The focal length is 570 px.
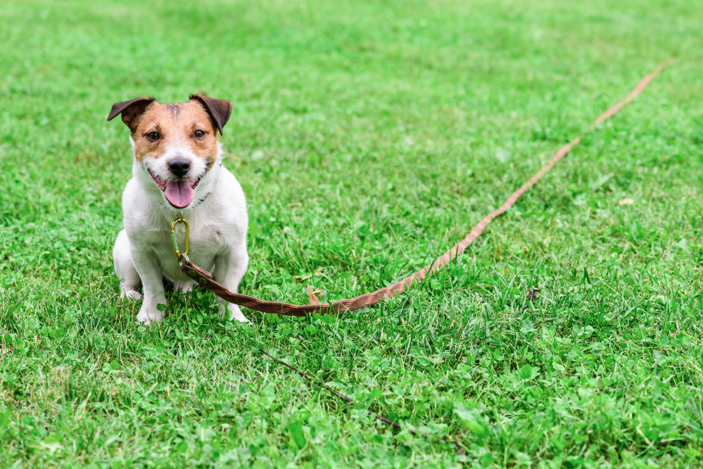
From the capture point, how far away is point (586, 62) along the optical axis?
9992 mm

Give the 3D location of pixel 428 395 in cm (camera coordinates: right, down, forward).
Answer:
(37, 77, 270)

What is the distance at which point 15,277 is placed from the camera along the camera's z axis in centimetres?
374

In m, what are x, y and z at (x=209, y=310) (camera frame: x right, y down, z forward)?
(-0.90, 0.48, 3.57)

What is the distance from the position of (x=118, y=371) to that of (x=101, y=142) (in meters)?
4.09

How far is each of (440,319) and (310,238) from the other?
4.53 ft

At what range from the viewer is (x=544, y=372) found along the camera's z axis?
2.88 meters

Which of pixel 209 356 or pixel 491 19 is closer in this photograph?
pixel 209 356

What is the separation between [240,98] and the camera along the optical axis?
8.02 meters

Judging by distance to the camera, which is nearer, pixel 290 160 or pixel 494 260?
pixel 494 260

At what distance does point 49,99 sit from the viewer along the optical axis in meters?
7.70

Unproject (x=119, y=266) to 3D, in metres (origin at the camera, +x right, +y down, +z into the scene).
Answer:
(-1.53, 0.21, 3.73)

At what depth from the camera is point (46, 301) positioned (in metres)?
3.45

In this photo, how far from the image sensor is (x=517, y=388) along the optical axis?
2.73 metres

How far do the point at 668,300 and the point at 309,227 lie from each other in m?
2.57

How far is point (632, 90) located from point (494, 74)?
2.13m

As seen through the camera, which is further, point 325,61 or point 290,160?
point 325,61

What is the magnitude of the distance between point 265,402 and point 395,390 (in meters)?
0.62

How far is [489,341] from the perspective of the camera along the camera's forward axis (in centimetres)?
308

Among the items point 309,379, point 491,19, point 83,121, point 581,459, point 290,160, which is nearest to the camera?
point 581,459

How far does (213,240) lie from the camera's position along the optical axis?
11.1 feet

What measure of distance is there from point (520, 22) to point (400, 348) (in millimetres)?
11583

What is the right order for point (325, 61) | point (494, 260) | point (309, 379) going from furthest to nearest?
point (325, 61) → point (494, 260) → point (309, 379)
